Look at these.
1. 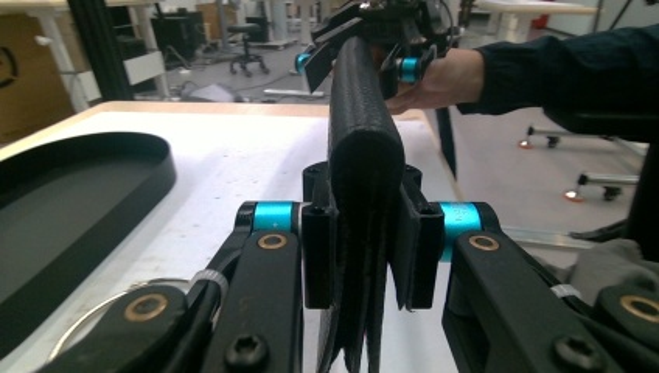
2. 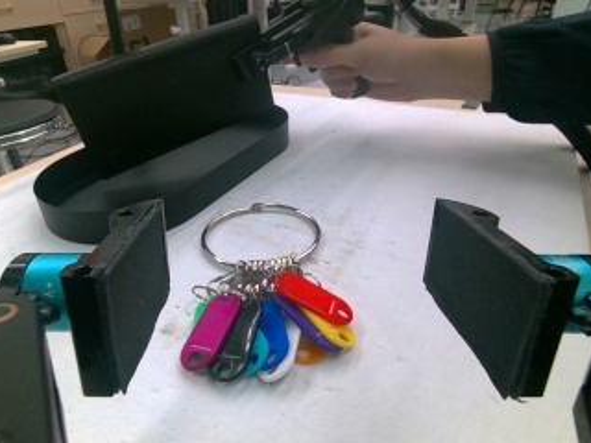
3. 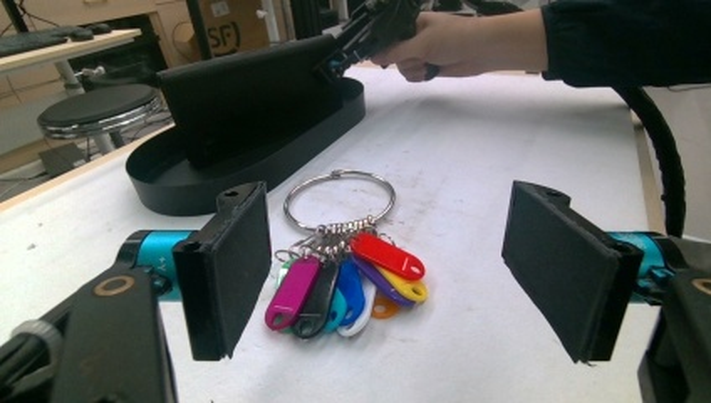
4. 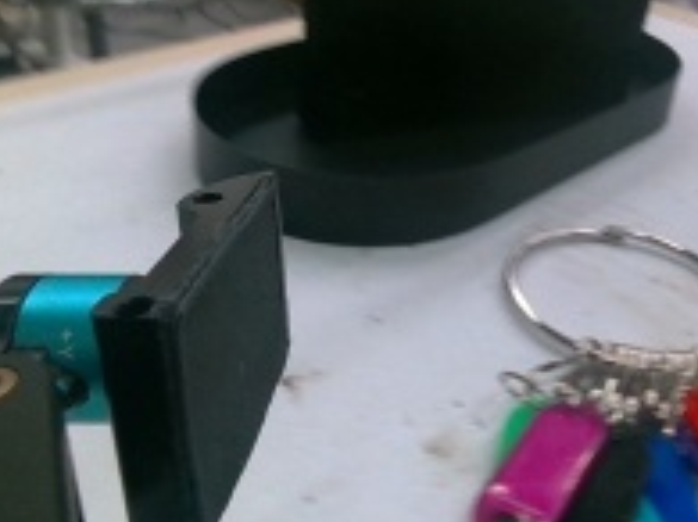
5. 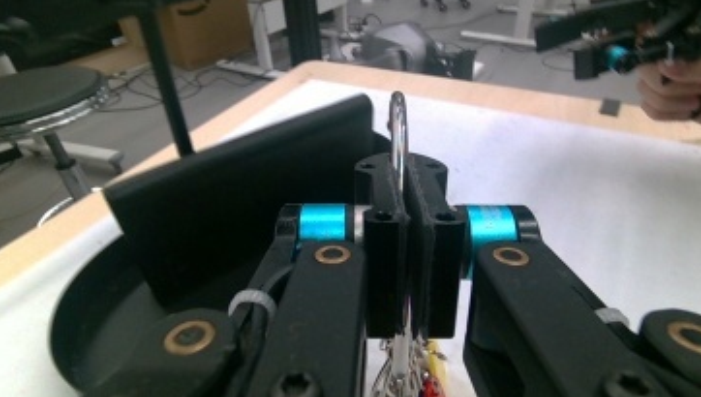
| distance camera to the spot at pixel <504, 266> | 71mm |
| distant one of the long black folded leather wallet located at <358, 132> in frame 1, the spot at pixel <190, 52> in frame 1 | the spot at pixel <190, 52> in frame 1 |
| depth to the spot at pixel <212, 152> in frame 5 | 260mm |
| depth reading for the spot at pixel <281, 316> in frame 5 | 61mm |
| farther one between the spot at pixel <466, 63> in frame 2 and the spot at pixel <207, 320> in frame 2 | the spot at pixel <466, 63> in frame 2 |
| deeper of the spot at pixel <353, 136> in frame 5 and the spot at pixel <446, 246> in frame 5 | the spot at pixel <353, 136> in frame 5 |
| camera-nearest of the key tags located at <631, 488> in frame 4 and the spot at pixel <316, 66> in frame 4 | the key tags located at <631, 488> in frame 4 |
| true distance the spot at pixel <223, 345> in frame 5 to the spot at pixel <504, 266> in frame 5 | 46mm |
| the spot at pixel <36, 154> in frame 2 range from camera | 2105mm |
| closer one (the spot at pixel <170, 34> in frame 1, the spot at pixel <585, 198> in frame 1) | the spot at pixel <585, 198> in frame 1 |
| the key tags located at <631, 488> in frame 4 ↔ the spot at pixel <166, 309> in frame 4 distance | 149mm |
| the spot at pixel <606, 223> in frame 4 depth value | 321mm |
